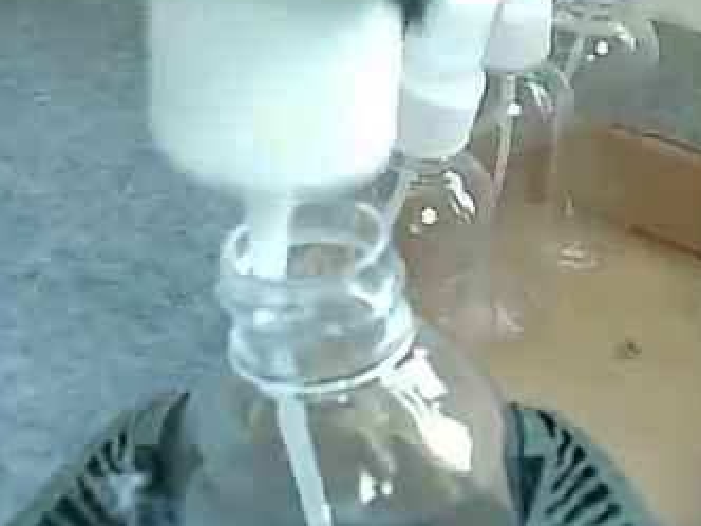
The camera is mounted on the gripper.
Operator: What distance is the spot at x=499, y=324 from the camera at? Reply in plain English.
Robot: The range from the camera to the spot at x=499, y=324 is 31.9 cm.
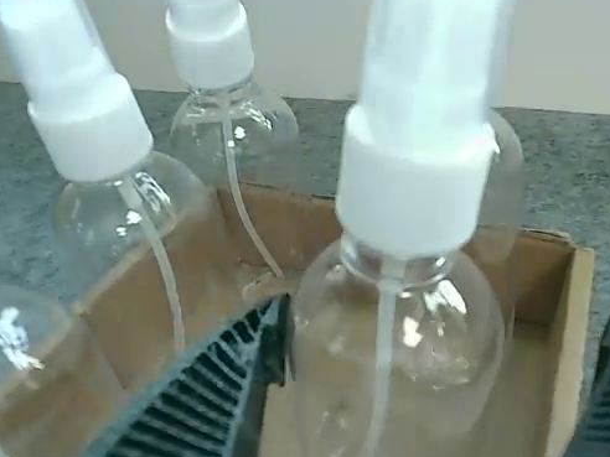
Operator: What distance is the cardboard box at x=565, y=316 from the camera at? Reply in plain English.
Robot: The range from the camera to the cardboard box at x=565, y=316 is 15.6 cm.
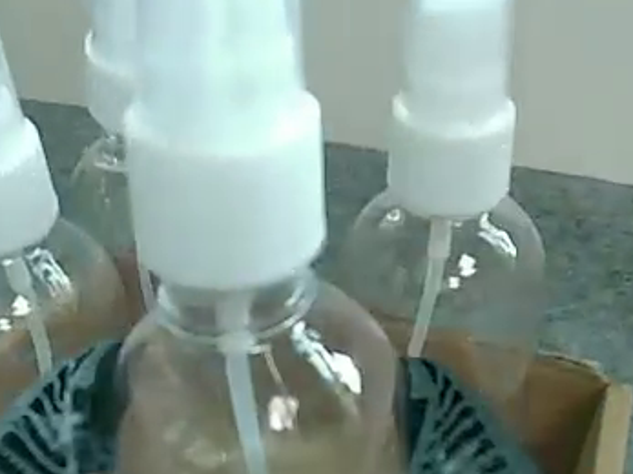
Operator: What distance is the spot at x=130, y=460 from the camera at? Reply in plain English.
Robot: The range from the camera to the spot at x=130, y=460 is 10.7 cm.
